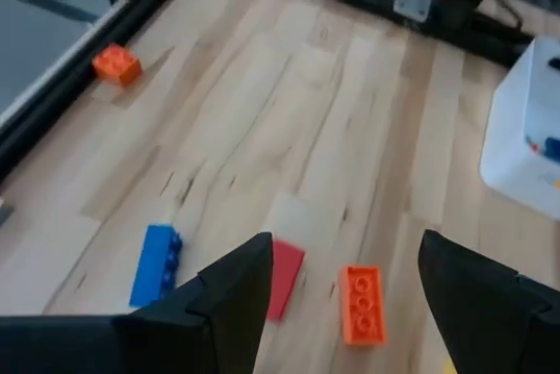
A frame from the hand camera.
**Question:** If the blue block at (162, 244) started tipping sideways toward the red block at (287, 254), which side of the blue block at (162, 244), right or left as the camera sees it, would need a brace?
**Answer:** Right

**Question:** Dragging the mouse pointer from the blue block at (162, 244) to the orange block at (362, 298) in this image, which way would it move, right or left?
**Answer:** Right

